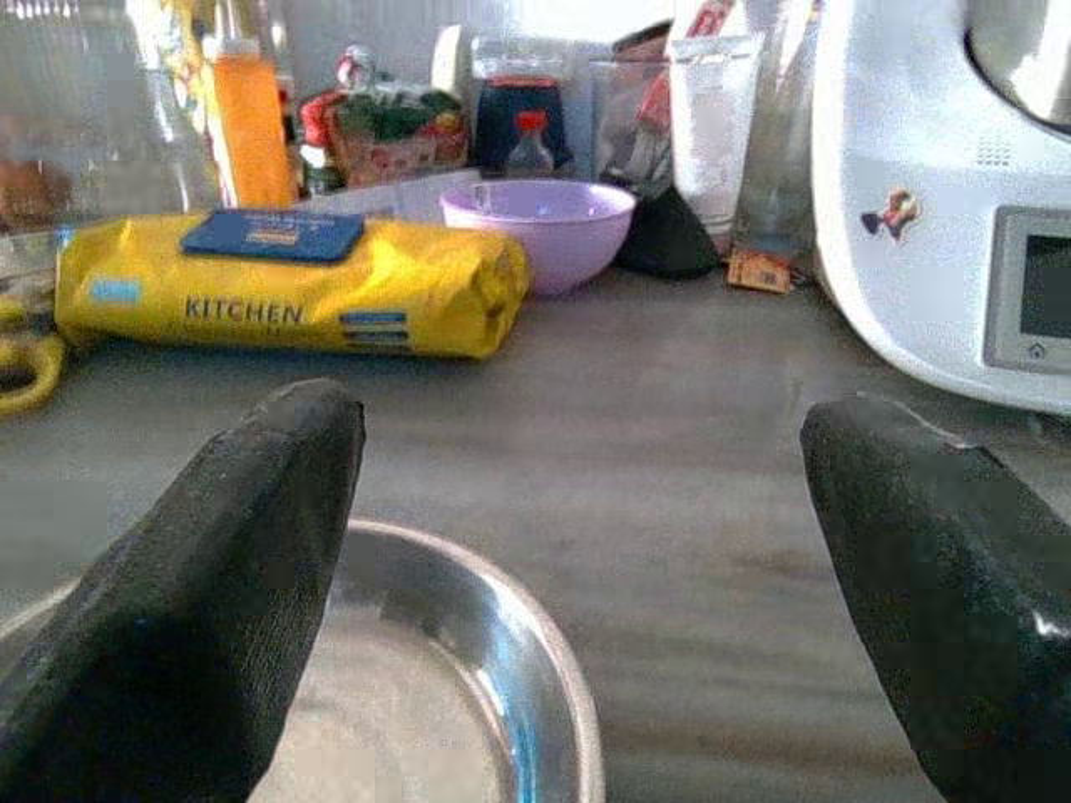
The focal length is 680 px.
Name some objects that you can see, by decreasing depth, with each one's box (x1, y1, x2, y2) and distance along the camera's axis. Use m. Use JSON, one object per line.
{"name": "clear glass vase", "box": [733, 0, 822, 256], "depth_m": 0.564}
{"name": "clear bottle with red cap", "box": [505, 110, 554, 179], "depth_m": 0.558}
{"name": "purple plastic bowl", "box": [440, 181, 636, 294], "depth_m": 0.535}
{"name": "black plastic object", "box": [616, 187, 720, 279], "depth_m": 0.521}
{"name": "orange bottle", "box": [204, 0, 295, 207], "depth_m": 0.472}
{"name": "white kitchen machine", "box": [813, 0, 1071, 415], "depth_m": 0.359}
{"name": "yellow kitchen wipes package", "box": [55, 214, 529, 358], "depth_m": 0.340}
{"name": "yellow scissors", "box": [0, 234, 67, 417], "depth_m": 0.334}
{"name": "round metal tray", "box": [0, 520, 604, 803], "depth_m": 0.187}
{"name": "black plastic object", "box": [802, 398, 1071, 803], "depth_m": 0.064}

